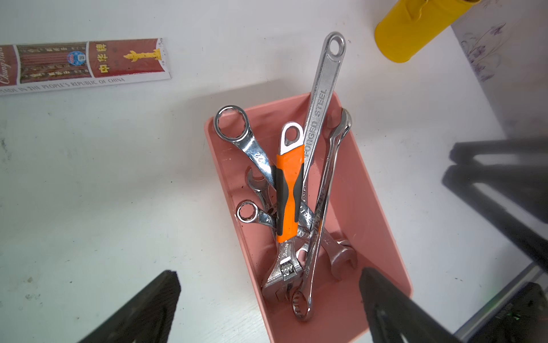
Which of these two is further from the camera: point (x=349, y=195), point (x=322, y=86)?
point (x=349, y=195)

Which of these two is further from the camera: point (x=337, y=229), point (x=151, y=154)?
point (x=337, y=229)

Which of these two is further from the camera: point (x=183, y=233), point (x=451, y=47)?
point (x=451, y=47)

How far away does point (x=411, y=115) sit from the point where this was shot (m)?
0.362 meters

